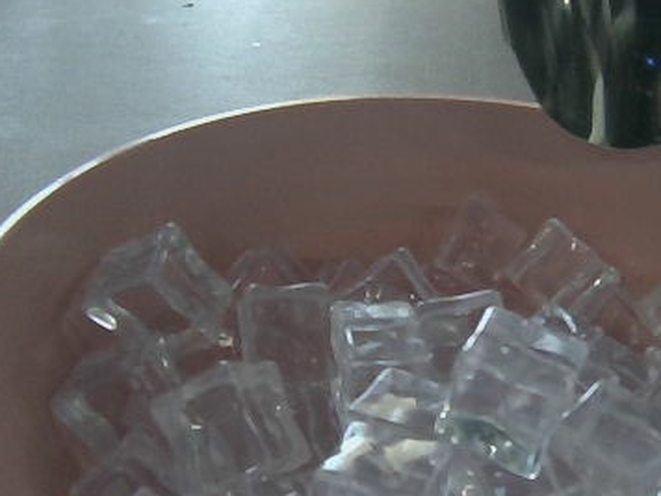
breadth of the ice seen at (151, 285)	0.031m
